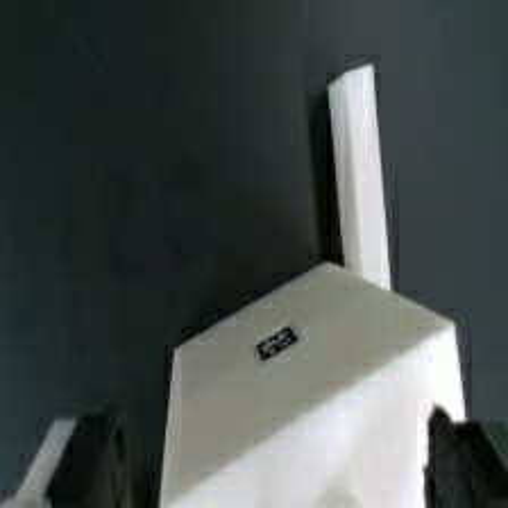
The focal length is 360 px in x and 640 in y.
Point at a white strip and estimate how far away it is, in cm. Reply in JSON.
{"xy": [354, 171], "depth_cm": 24.4}
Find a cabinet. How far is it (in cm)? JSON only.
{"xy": [318, 375], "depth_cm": 15.0}
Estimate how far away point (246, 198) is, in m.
0.261
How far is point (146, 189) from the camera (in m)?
0.249
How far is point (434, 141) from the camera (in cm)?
28.7
